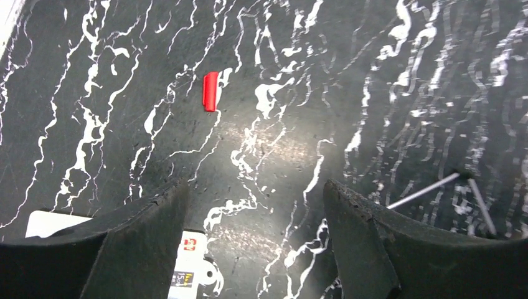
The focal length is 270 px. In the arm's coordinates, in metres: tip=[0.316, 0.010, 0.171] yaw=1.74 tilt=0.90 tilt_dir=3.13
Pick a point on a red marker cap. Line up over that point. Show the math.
Red marker cap: pixel (212, 77)
Where the gripper would land: (227, 167)
Error right in the picture ≈ -0.018 m
Error up in the picture ≈ 0.097 m
Picture right, in the arm's axes = (cos(yaw), sin(yaw)) = (cos(1.74), sin(1.74)) = (-0.168, 0.986)
Picture up, in the arm's axes = (-sin(yaw), cos(yaw)) = (-0.986, -0.168)
Move = error right * picture right + error up * picture up = -0.018 * (-0.168, 0.986) + 0.097 * (-0.986, -0.168) = (-0.093, -0.034) m
Goal = tip + move = (0.316, 0.010) + (-0.093, -0.034) = (0.223, -0.024) m
Distance to move = sqrt((-0.093)^2 + (-0.034)^2) = 0.099 m
Lined up before moving (within 0.02 m)? 0.099 >= 0.02, so no
